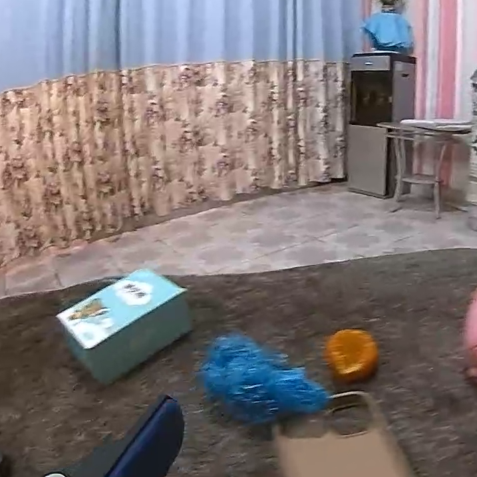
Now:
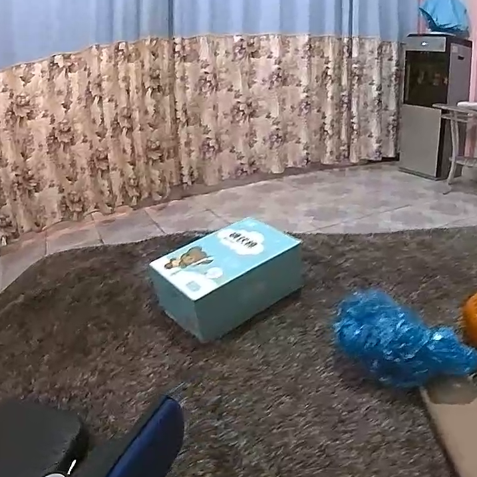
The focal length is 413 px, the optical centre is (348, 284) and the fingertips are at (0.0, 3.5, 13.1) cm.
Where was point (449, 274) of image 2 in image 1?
[328, 310]
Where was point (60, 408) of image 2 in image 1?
out of view
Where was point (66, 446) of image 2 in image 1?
out of view
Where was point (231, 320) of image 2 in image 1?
[124, 364]
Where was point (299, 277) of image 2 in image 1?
[189, 320]
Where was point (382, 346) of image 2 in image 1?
[232, 387]
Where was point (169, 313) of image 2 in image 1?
[77, 358]
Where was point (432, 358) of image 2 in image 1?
[279, 398]
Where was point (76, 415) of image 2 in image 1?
[0, 447]
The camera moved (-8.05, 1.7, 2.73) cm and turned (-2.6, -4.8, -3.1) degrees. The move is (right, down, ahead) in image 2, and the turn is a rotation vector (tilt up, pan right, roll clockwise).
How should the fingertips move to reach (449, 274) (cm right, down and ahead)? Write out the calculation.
Match in image 1: (328, 310)
Lens distortion: small
With the camera's turn undone = (328, 310) rotated by (2.6, 4.8, 3.1) degrees = (362, 291)
Disparity in x = 362 - 449 = -87 px
Pixels from centre = 362 - 348 = 14 px
Depth = (focal length * move right - pixels from centre * move ahead) / disparity = (413 * (-8.05) - 14 * 2.73) / (-87) = (-3324.65 - 38.22) / (-87) = -3362.87 / (-87) = 38.7 cm
Right of the camera ~ 9.7 cm
Down from the camera ~ -0.9 cm
From the fingertips = (right, down, depth) - fingertips = (9.7, -0.9, 38.7) - (0.0, 3.5, 13.1) = (9.7, -4.4, 25.6) cm
Between the fingers? no
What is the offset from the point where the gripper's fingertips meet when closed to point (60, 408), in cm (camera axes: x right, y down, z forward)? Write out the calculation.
Match in image 1: out of view, so can't triangulate
Depth by eye ~ 20.6 cm
Right of the camera ~ -18.3 cm
Down from the camera ~ 7.9 cm
From the fingertips = (right, down, depth) - fingertips = (-18.3, 7.9, 20.6) - (0.0, 3.5, 13.1) = (-18.3, 4.4, 7.5) cm
Between the fingers? no
